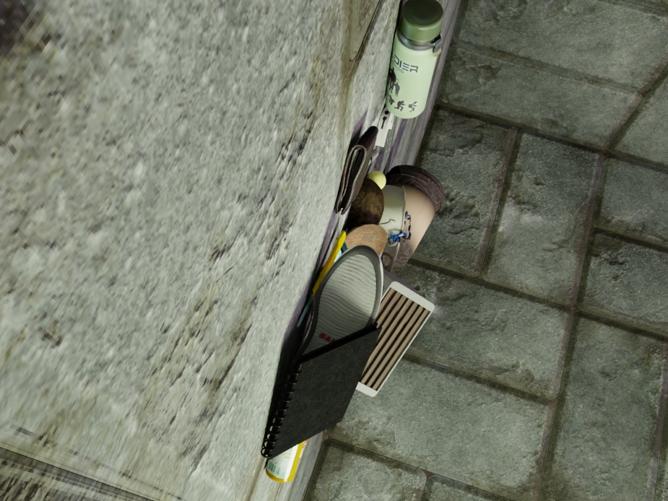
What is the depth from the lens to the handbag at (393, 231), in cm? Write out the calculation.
Edges: (396, 185), (390, 269)
Physical size across the view ≈ 18.7 cm
Apparent size = √((396 − 390)² + (269 − 185)²) = 84 px
Focal length ≈ 660 px
Distance from the camera = focal length × physical size ÷ apparent size = 660 × 18.7 ÷ 84 = 146.9 cm
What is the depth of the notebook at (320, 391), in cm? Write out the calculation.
Edges: (374, 324), (263, 456)
Physical size across the view ≈ 26.4 cm
Apparent size = √((374 − 263)² + (456 − 324)²) = 172 px
Distance from the camera = focal length × physical size ÷ apparent size = 660 × 26.4 ÷ 172 = 101.3 cm
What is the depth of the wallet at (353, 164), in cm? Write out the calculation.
Edges: (368, 128), (343, 214)
Physical size across the view ≈ 13.8 cm
Apparent size = √((368 − 343)² + (214 − 128)²) = 90 px
Distance from the camera = focal length × physical size ÷ apparent size = 660 × 13.8 ÷ 90 = 101.2 cm
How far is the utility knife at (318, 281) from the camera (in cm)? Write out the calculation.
Edges: (346, 232), (296, 325)
Physical size across the view ≈ 16.8 cm
Apparent size = √((346 − 296)² + (325 − 232)²) = 106 px
Distance from the camera = focal length × physical size ÷ apparent size = 660 × 16.8 ÷ 106 = 104.6 cm
